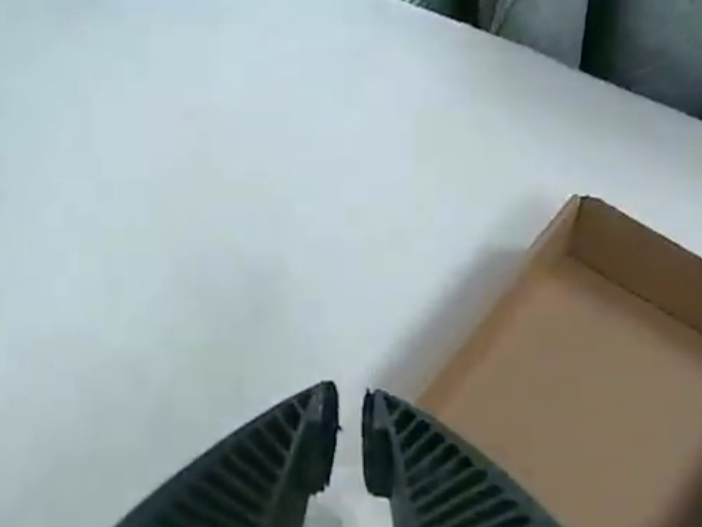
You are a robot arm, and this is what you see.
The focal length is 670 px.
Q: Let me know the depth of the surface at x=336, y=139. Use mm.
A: roughly 439 mm
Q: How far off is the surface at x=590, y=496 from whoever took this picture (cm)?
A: roughly 31.2 cm
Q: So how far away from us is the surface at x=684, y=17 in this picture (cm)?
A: roughly 39.7 cm
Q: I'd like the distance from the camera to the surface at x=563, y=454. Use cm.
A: roughly 32.4 cm
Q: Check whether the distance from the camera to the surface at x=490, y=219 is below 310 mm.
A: no
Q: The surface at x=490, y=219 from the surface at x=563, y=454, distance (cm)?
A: roughly 14.5 cm
